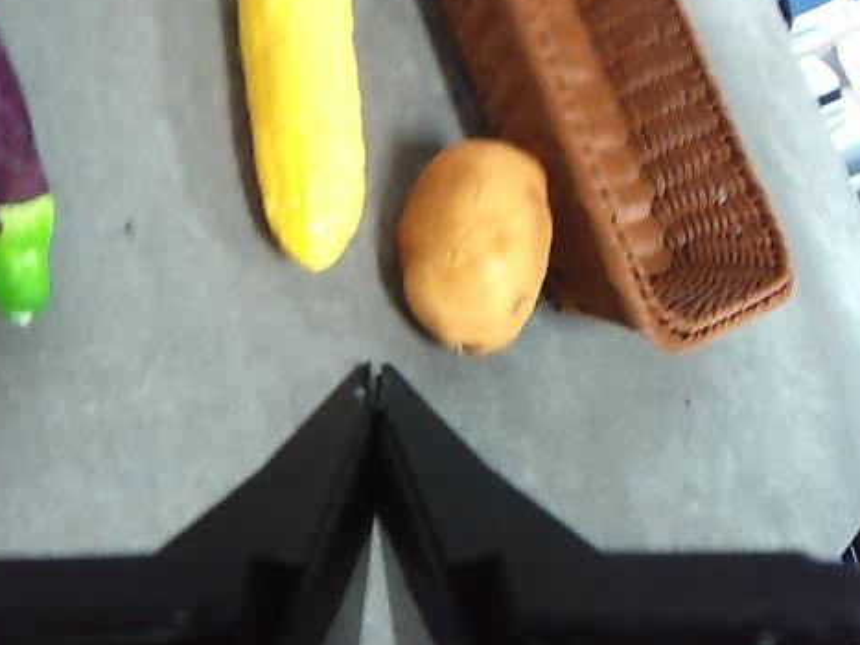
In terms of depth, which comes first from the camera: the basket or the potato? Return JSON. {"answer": "potato"}
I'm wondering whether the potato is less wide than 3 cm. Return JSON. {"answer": false}
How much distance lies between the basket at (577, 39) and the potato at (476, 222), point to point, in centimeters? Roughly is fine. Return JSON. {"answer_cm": 26}
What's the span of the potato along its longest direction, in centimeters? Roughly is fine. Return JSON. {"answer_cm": 9}
